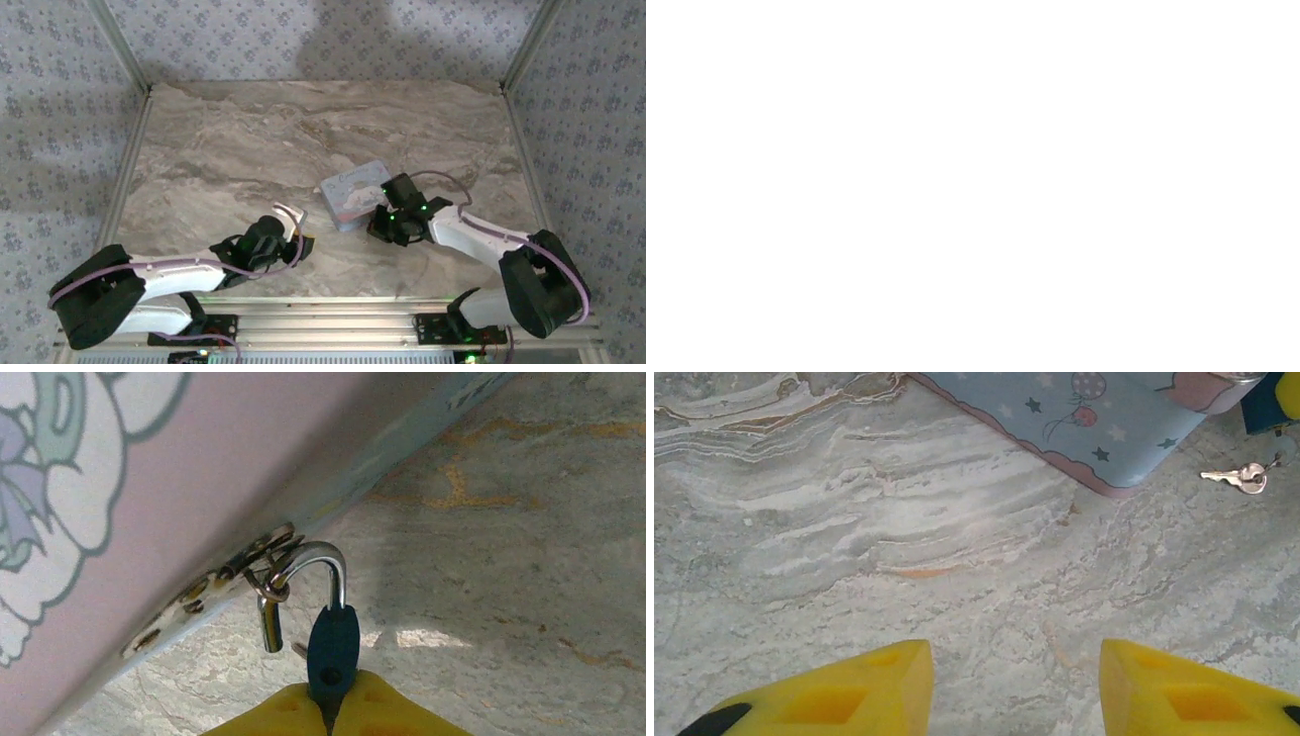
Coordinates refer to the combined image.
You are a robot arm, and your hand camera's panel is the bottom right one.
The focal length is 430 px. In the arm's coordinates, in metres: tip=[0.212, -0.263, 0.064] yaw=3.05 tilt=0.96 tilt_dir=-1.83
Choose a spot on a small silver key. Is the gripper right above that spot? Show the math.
Small silver key: pixel (1246, 475)
Going straight down, the gripper lands at: (981, 684)
Gap right in the image ≈ 0.120 m
Gap up in the image ≈ 0.090 m
Image right, in the arm's axes = (cos(yaw), sin(yaw)) = (cos(3.05), sin(3.05)) = (-0.996, 0.091)
Image up, in the arm's axes = (-sin(yaw), cos(yaw)) = (-0.091, -0.996)
Move = gap right × image right + gap up × image up = 0.120 × (-0.996, 0.091) + 0.090 × (-0.091, -0.996) = (-0.128, -0.079) m
Target = tip + move = (0.212, -0.263) + (-0.128, -0.079) = (0.084, -0.342) m
Distance to move = √((-0.128)² + (-0.079)²) = 0.150 m
Lined up (within 0.02 m)? 0.150 ≥ 0.02, so no
